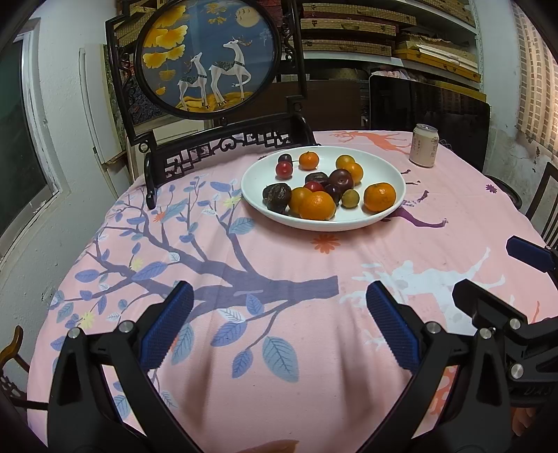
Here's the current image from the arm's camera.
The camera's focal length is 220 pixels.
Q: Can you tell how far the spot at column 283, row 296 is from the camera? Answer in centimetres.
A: 20.0 centimetres.
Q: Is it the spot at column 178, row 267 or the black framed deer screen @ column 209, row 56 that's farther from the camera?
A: The black framed deer screen @ column 209, row 56.
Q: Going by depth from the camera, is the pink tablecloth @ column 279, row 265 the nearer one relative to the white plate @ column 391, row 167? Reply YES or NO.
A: YES.
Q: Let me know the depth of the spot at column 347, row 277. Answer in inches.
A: 8.2 inches.
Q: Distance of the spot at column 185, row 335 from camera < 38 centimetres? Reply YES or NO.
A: YES.
